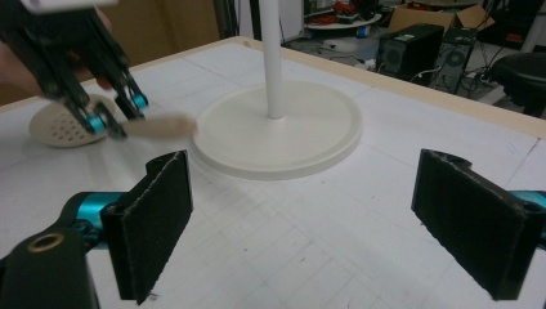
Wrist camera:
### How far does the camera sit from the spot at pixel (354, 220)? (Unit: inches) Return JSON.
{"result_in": 8.7}

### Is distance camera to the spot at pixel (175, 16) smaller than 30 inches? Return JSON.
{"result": false}

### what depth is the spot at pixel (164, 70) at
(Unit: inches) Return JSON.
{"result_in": 21.8}

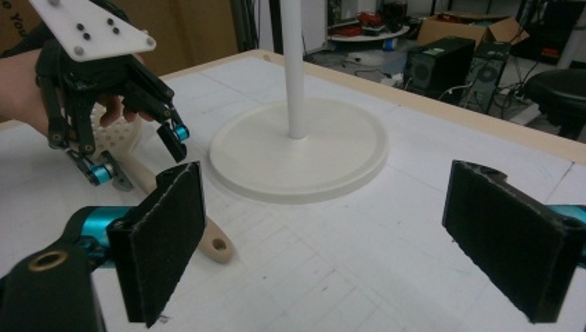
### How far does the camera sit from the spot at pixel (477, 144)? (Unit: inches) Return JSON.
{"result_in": 13.1}

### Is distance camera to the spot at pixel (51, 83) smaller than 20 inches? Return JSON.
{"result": true}

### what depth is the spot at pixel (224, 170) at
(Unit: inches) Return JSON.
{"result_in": 12.2}

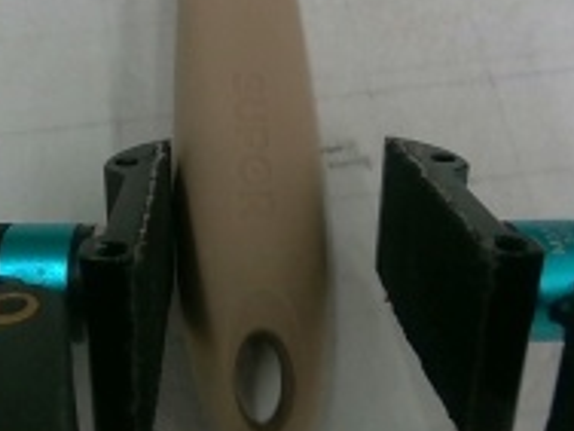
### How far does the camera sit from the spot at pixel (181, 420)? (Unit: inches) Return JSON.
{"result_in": 4.0}

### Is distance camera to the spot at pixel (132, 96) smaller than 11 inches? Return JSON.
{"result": true}

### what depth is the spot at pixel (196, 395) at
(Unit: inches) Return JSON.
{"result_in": 3.7}

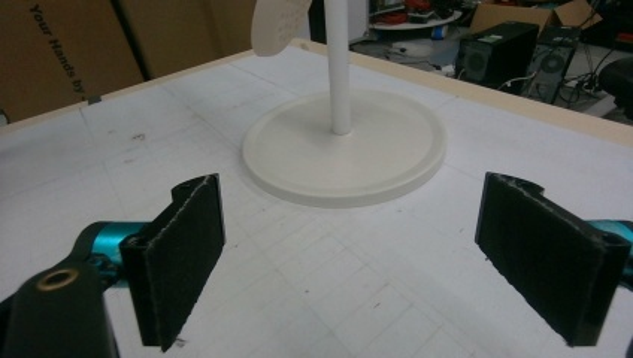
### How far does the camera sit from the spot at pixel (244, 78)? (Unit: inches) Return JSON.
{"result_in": 21.0}

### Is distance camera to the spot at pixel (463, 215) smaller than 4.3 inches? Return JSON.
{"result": false}

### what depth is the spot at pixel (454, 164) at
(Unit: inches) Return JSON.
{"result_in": 11.5}

